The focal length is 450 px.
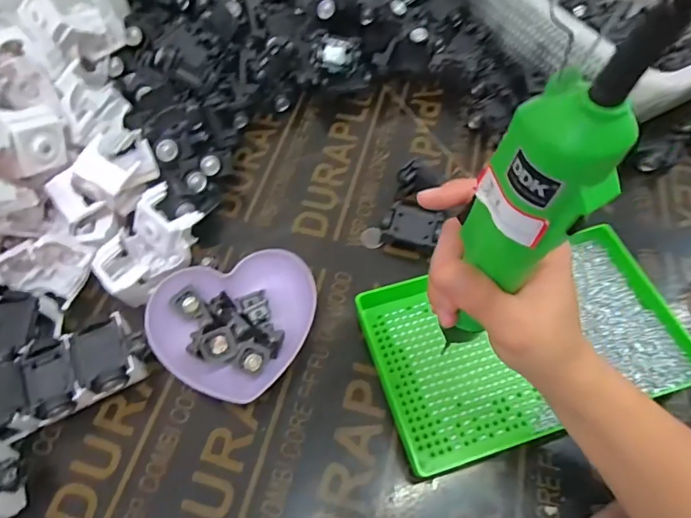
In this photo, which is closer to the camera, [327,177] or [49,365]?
[49,365]

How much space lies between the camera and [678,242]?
0.458 m

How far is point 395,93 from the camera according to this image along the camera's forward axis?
57.6 cm

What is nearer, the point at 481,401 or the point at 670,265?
the point at 481,401

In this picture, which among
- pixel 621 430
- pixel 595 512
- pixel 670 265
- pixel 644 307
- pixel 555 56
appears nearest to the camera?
pixel 621 430

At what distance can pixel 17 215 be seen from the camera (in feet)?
1.388

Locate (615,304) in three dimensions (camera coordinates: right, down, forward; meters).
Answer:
(0.230, 0.039, 0.396)

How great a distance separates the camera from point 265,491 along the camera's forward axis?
13.72 inches

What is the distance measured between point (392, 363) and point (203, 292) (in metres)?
0.179

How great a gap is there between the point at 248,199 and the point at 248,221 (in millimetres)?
30

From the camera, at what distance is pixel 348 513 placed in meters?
0.340

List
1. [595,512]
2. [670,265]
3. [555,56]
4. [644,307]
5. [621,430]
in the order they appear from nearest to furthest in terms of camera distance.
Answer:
[621,430]
[595,512]
[644,307]
[670,265]
[555,56]

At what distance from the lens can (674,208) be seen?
485 mm

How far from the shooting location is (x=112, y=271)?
0.418 metres

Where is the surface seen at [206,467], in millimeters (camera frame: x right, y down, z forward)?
(-110, 164, 356)

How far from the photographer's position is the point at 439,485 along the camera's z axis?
1.140ft

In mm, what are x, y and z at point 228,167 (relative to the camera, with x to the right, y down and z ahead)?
(-123, -96, 471)

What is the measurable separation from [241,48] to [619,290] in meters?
0.481

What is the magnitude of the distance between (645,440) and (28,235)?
51.1cm

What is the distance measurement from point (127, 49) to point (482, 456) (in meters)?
0.553

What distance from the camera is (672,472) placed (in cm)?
26.0

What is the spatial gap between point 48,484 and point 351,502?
238 mm

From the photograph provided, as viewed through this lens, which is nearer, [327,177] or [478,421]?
[478,421]
